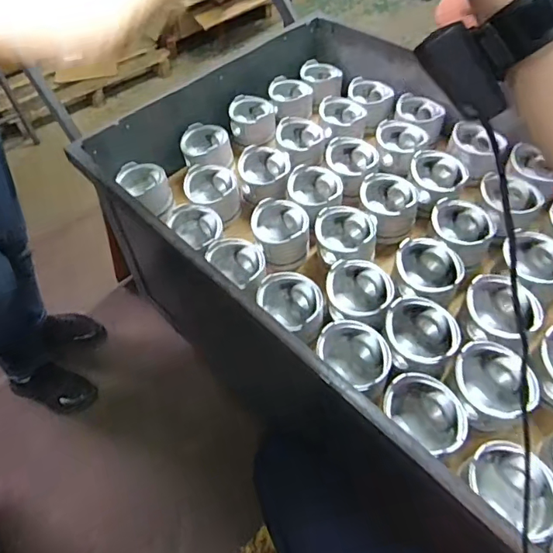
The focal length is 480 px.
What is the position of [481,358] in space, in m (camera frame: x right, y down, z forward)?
(0.300, 0.113, 0.750)

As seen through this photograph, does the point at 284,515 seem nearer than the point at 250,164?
Yes

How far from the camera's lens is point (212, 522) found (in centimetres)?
117.6

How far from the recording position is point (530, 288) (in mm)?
781

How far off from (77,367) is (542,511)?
3.799 feet

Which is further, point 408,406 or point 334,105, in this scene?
point 334,105

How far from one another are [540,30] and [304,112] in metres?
0.860

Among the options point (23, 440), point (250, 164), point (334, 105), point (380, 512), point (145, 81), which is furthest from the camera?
point (145, 81)

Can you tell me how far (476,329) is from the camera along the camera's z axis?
30.07 inches

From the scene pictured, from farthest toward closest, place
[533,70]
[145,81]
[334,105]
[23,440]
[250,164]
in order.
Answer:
[145,81]
[23,440]
[334,105]
[250,164]
[533,70]

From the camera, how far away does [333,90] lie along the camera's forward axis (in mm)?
1187

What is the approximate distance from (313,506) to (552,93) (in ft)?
1.909

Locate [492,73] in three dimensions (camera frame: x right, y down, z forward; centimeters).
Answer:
(14.7, -14.1, 32.0)

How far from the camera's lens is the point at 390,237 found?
0.944 m

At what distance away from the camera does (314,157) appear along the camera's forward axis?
106.6 cm

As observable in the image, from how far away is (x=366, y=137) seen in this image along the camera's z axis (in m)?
1.070

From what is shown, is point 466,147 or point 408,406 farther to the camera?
point 466,147

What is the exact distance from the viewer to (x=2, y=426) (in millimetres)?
1260

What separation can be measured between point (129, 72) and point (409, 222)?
1735 millimetres

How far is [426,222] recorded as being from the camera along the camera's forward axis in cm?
91.9

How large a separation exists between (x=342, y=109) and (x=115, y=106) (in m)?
1.436

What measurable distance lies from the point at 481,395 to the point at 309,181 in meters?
0.491

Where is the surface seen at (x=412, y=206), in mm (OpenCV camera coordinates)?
(259, -141, 925)
